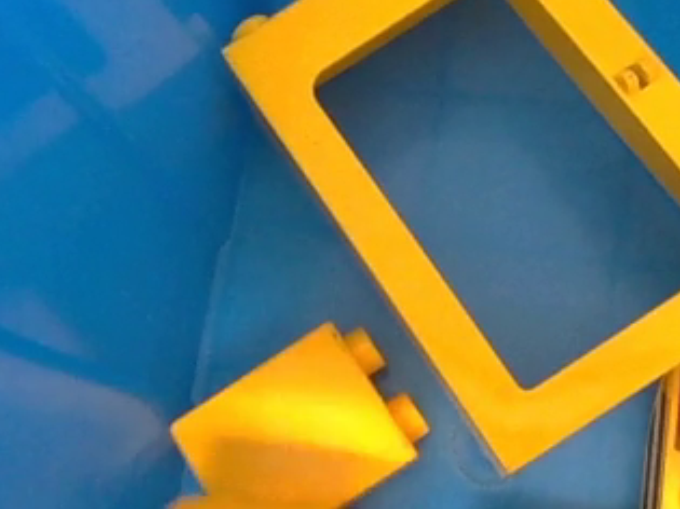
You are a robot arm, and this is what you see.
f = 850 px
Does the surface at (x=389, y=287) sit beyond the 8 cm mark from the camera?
yes
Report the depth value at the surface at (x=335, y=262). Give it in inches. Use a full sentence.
The surface at (x=335, y=262) lies at roughly 7.3 in from the camera.
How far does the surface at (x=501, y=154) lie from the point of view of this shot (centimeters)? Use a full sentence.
From the lens, the surface at (x=501, y=154) is about 18.6 cm away.
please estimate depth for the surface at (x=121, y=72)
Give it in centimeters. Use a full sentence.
The surface at (x=121, y=72) lies at roughly 13.4 cm from the camera.
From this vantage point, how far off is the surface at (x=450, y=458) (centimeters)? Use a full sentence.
From the lens, the surface at (x=450, y=458) is about 17.0 cm away.
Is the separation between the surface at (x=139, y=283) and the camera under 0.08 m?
no
